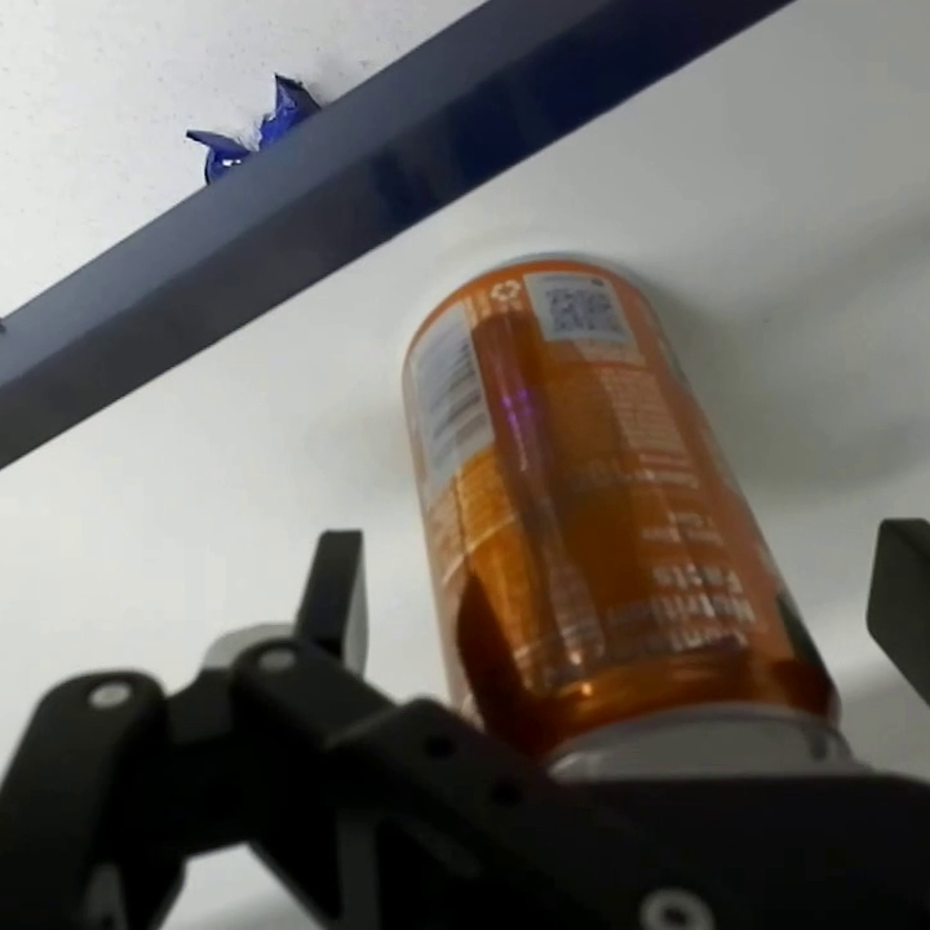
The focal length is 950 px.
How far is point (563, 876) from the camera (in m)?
0.073
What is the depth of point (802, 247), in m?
0.192
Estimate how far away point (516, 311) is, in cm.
17.4
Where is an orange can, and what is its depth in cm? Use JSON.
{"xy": [589, 478], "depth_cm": 14.6}
